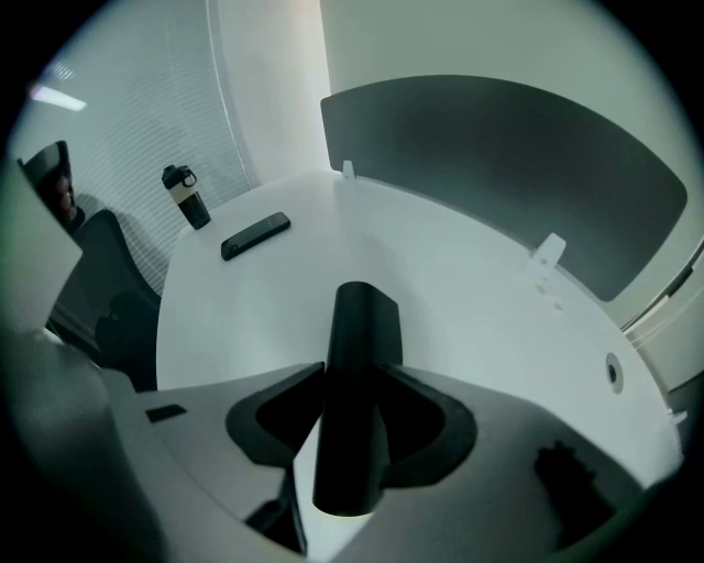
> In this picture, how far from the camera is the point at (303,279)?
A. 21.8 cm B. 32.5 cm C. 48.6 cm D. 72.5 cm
A
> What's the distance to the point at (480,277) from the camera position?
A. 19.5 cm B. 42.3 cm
A
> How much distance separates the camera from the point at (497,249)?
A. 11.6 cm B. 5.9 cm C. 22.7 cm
C
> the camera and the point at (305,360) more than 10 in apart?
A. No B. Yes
A
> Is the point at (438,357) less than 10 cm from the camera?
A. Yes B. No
B
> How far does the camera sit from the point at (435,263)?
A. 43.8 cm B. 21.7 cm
B
